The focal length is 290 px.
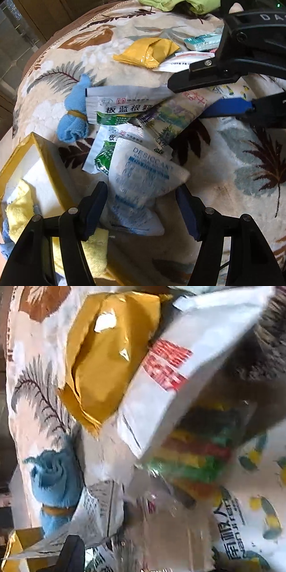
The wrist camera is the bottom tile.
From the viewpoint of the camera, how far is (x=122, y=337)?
132 millimetres

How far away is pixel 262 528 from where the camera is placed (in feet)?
0.257

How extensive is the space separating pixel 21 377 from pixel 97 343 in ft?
0.805

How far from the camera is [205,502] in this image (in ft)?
0.313

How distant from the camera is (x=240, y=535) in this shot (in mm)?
84

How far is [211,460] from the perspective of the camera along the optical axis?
0.297ft

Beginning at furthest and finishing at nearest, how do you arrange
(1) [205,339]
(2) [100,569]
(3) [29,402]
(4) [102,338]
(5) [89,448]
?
(3) [29,402] → (5) [89,448] → (2) [100,569] → (4) [102,338] → (1) [205,339]

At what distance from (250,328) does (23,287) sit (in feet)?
1.176

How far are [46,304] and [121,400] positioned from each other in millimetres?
182

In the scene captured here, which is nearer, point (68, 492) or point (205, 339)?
point (205, 339)

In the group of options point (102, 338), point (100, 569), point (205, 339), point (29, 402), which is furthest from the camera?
point (29, 402)

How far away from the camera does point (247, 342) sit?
76 mm

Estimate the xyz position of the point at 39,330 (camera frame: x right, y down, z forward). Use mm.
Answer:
(-103, -104, 278)

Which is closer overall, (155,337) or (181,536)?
(181,536)

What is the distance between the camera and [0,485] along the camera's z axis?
247.0 centimetres

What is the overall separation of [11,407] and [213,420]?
0.352 m

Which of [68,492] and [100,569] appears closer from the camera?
[100,569]

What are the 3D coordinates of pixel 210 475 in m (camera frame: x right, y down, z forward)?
(0.022, 0.015, 0.093)

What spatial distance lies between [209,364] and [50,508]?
0.173m

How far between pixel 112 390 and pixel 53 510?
0.379 ft

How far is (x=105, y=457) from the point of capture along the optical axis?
18.4 cm

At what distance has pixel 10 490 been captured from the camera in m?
2.407

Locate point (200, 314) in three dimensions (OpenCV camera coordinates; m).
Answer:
(0.019, -0.039, 0.092)
